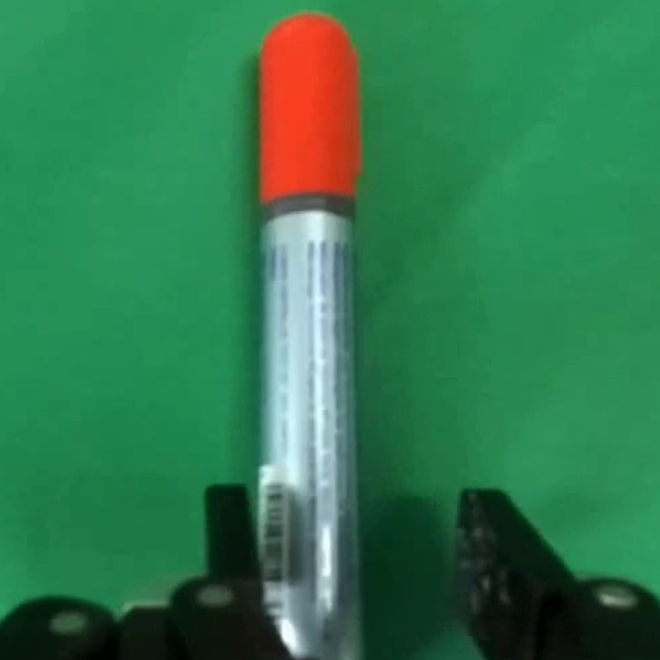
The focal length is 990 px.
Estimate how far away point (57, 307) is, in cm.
20.1
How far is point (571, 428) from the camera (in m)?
0.186
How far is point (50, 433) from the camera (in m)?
0.198
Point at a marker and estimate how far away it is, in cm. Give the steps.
Pixel: (309, 379)
Opposite edges: (262, 349), (355, 348)
Apparent size = √((355 − 262)² + (349 − 348)²) = 93 px
Actual size ≈ 1.7 cm
Distance from the camera = focal length × actual size ÷ apparent size = 990 × 1.7 ÷ 93 = 18.1 cm
